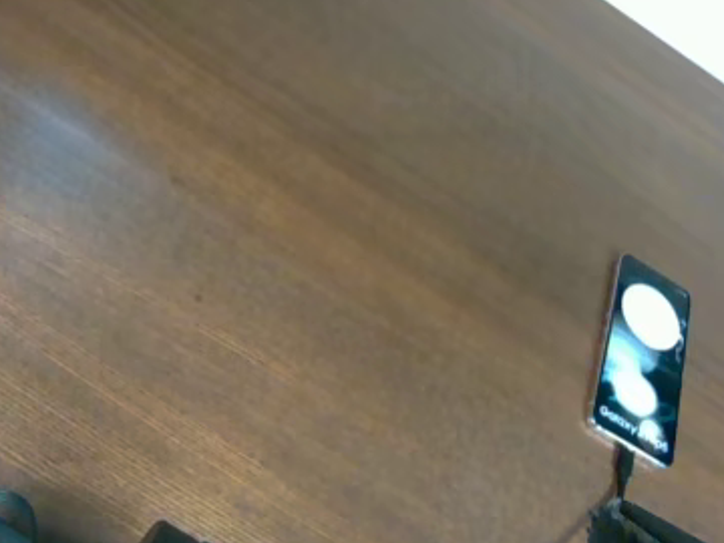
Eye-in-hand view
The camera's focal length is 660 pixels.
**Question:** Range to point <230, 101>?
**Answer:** It's 46.7 cm away.

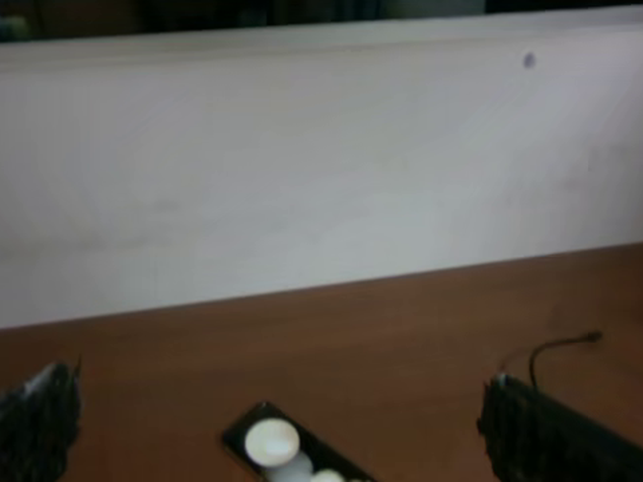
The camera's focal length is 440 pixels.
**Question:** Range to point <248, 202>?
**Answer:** It's 63.0 cm away.

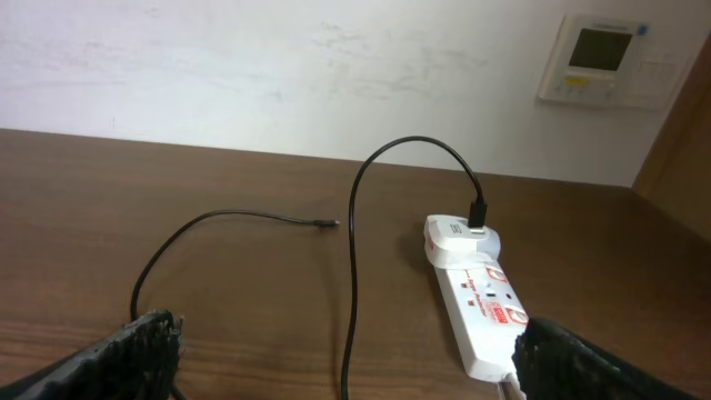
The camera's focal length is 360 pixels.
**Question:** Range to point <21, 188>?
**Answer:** It's 44.4 cm away.

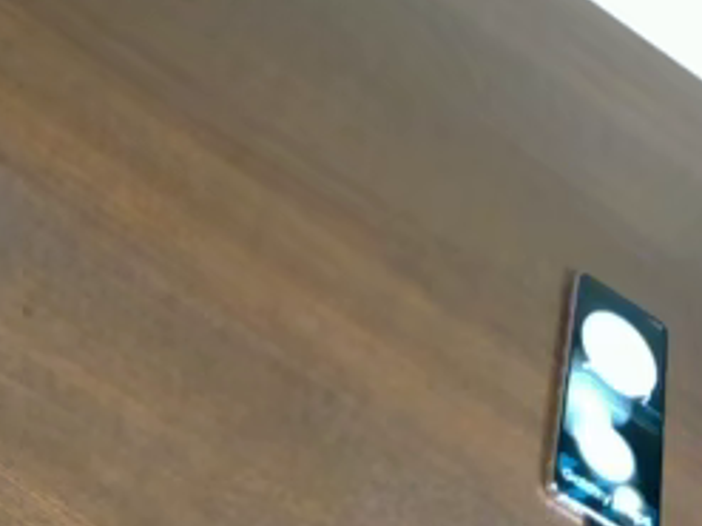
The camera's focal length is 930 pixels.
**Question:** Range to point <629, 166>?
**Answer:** It's 72.6 cm away.

